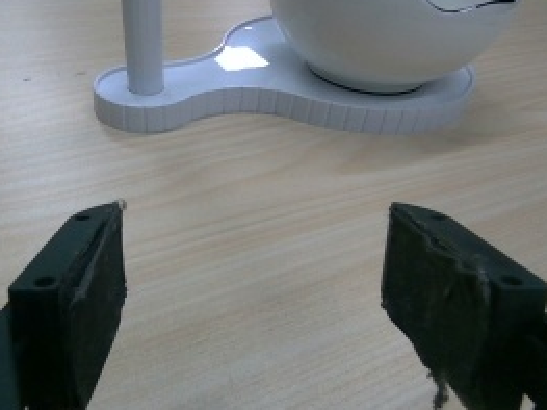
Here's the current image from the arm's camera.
The depth of the spot at pixel (x=350, y=246) is 0.187m.
By my estimate, the spot at pixel (x=469, y=244) is 0.087m from the camera.
For the spot at pixel (x=244, y=292) versus the spot at pixel (x=412, y=244), the deeper object is the spot at pixel (x=244, y=292).
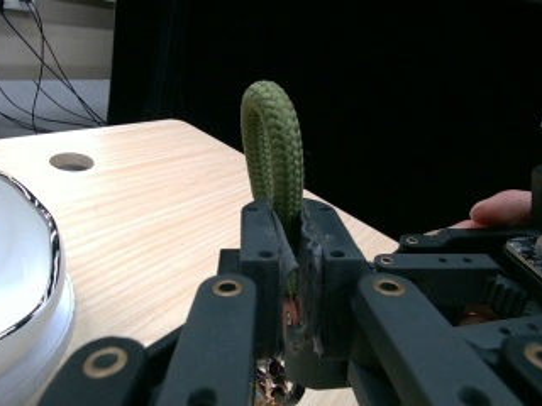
The depth of the spot at pixel (x=320, y=379) is 0.100m.
By my estimate, the spot at pixel (x=271, y=112) is 0.093m from the camera.
For the spot at pixel (x=183, y=244) versus the spot at pixel (x=307, y=254), the deeper object is the spot at pixel (x=183, y=244).
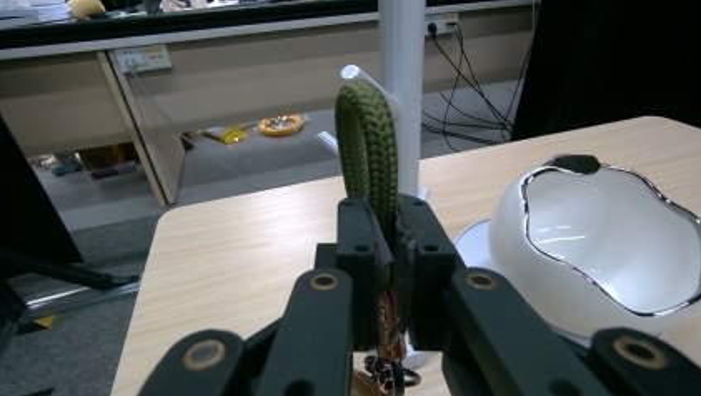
The depth of the spot at pixel (x=237, y=210) is 0.444m.
By my estimate, the spot at pixel (x=515, y=190) is 0.259m from the camera.
For the spot at pixel (x=225, y=52) versus the spot at pixel (x=698, y=233), the deeper object is the spot at pixel (x=225, y=52).
